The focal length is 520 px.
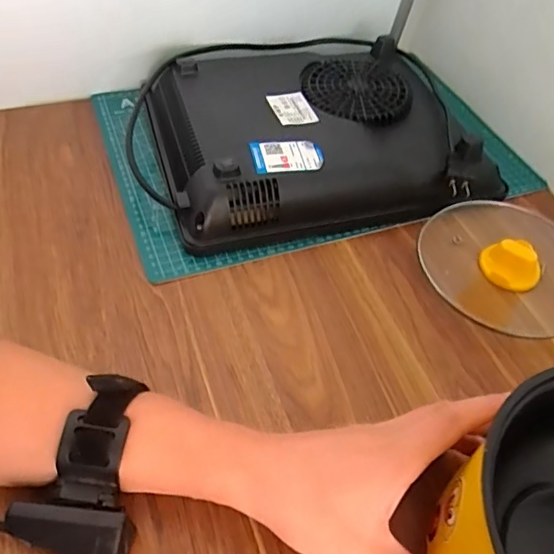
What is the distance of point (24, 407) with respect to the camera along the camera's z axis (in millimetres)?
304

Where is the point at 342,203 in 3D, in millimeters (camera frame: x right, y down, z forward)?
(63, -70, 500)

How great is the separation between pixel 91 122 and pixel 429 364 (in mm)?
438

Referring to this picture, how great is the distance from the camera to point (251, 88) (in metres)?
0.552

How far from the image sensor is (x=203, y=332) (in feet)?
1.383

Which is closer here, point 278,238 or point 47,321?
point 47,321

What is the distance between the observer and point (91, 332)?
42.3 cm

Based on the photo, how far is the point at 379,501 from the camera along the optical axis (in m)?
0.291

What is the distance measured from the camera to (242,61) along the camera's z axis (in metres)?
0.592

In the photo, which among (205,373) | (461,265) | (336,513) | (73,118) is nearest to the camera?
(336,513)

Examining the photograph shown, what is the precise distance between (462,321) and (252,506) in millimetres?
250

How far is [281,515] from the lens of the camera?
294mm

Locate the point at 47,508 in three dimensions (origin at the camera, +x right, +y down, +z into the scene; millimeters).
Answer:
(-130, 131, 298)

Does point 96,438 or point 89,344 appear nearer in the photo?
point 96,438

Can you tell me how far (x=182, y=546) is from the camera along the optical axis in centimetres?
32.7

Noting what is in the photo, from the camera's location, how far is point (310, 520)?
292 millimetres

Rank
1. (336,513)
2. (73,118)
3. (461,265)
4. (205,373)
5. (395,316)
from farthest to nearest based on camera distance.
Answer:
1. (73,118)
2. (461,265)
3. (395,316)
4. (205,373)
5. (336,513)

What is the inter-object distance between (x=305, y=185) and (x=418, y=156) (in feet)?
0.396

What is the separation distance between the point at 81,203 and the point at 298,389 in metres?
0.278

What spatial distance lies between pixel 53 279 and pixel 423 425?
1.045 feet

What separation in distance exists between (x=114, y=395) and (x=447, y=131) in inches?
16.01

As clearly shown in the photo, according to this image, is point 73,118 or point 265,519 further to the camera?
point 73,118

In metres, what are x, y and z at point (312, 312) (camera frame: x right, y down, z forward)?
(0.030, 0.030, 0.446)
